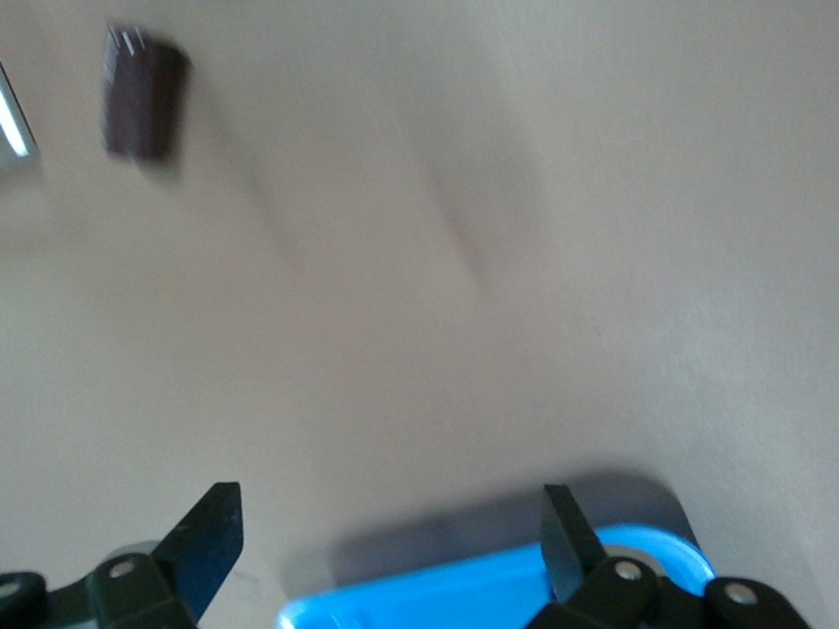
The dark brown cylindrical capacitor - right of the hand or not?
no
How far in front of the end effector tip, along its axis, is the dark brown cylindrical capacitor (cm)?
10 centimetres
